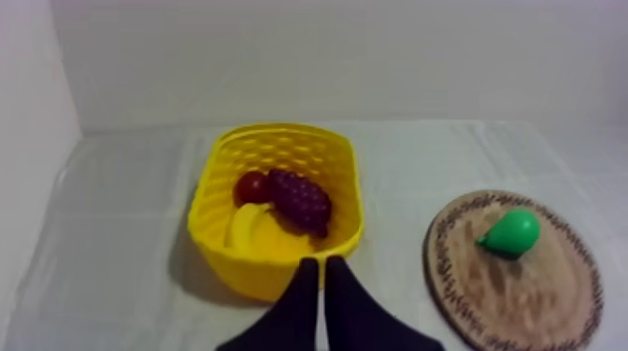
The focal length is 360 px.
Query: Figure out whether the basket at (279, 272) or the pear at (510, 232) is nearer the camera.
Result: the basket
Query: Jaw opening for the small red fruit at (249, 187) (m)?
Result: 0.047m
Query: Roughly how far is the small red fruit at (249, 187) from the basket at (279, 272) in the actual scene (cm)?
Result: 18.6cm
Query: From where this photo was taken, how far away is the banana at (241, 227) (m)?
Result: 0.467m
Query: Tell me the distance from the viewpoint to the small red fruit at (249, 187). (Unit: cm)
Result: 50.9cm
